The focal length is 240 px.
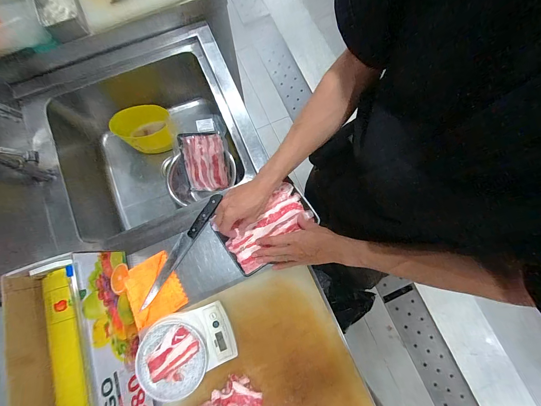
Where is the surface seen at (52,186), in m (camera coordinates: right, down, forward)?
(-0.650, -0.051, 0.725)

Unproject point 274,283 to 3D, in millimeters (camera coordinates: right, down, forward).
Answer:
(9, 185, 563)

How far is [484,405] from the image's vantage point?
122.7 cm

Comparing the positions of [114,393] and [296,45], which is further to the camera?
[296,45]

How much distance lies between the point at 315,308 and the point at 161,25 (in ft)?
3.086

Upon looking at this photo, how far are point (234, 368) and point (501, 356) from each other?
1.524 m

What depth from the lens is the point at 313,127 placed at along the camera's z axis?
0.434m

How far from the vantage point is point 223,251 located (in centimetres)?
58.8

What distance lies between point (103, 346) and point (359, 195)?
55.0 centimetres

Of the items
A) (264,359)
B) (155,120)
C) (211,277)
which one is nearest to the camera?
(264,359)

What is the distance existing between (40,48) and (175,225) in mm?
649

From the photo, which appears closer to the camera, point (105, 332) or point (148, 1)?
point (105, 332)

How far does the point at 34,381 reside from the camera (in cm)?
44.4

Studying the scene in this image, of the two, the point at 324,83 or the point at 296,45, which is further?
the point at 296,45

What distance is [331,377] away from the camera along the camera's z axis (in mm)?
514

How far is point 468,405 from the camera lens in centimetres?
119.7

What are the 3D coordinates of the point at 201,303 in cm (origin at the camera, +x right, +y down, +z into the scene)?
(-15.4, 22.5, 54.4)

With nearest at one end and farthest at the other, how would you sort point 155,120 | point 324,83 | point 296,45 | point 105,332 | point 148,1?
point 324,83, point 105,332, point 148,1, point 155,120, point 296,45

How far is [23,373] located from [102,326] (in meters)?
0.152

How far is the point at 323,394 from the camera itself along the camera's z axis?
1.655 ft

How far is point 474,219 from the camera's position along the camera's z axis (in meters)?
0.358

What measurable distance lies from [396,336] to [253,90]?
163.1cm

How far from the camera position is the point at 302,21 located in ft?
5.422
